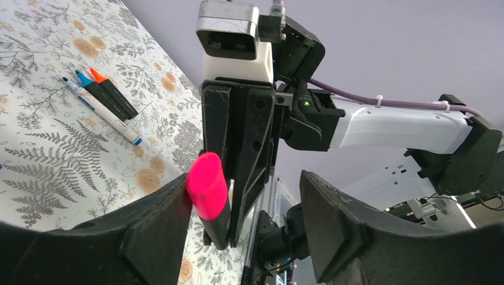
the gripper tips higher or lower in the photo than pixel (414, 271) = higher
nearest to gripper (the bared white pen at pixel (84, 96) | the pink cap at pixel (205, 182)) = pink cap
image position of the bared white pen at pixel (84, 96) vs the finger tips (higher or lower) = higher
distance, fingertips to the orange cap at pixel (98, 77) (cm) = 39
